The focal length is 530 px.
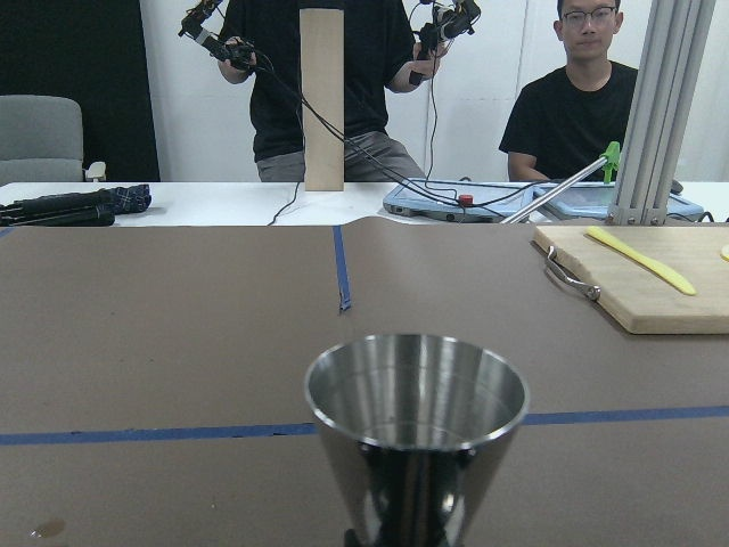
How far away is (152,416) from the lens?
1.078 ft

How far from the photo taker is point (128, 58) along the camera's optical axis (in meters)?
2.149

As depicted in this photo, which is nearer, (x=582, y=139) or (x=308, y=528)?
(x=308, y=528)

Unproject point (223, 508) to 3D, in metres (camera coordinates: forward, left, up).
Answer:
(0.264, 0.071, -0.116)

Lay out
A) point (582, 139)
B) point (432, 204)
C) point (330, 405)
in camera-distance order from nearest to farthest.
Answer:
point (330, 405) → point (432, 204) → point (582, 139)

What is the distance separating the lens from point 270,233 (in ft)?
2.163

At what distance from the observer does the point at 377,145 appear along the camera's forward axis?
5.159 ft

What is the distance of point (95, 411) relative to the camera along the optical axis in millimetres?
332

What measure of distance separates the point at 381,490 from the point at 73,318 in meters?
0.378

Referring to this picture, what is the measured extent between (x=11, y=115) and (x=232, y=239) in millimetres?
1977

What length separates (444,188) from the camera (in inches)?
46.81

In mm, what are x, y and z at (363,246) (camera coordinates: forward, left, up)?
(616, 1, 35)

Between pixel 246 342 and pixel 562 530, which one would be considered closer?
pixel 562 530

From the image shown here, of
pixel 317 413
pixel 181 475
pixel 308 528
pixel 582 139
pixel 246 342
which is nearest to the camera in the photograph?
pixel 317 413

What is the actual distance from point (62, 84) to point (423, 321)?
227.6 cm

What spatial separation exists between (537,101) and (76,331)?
1.674 m

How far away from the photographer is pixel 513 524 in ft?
0.846

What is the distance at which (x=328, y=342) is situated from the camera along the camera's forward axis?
416 mm

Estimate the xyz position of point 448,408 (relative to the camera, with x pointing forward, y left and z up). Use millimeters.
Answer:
(205, -32, -51)

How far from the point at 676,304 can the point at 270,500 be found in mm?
368

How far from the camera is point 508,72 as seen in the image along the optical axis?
8.066 ft

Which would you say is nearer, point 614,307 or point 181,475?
point 181,475

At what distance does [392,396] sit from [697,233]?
576 mm
